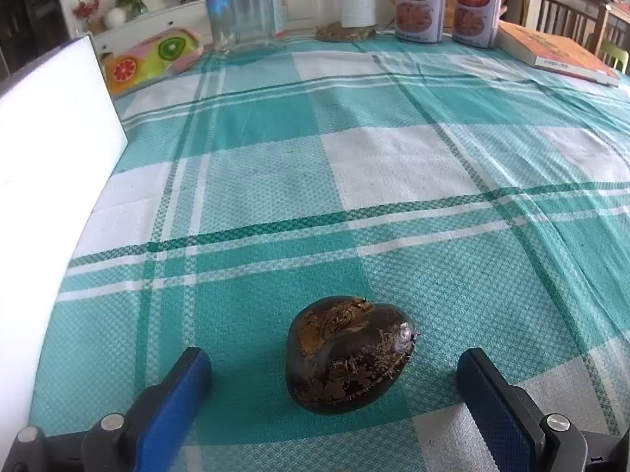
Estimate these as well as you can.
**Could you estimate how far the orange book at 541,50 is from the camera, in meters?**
about 0.323 meters

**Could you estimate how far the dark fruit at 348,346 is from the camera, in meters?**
about 0.092 meters

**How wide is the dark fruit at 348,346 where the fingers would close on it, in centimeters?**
about 3.6 centimeters

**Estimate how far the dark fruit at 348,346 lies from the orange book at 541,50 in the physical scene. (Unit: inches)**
about 18.9 inches

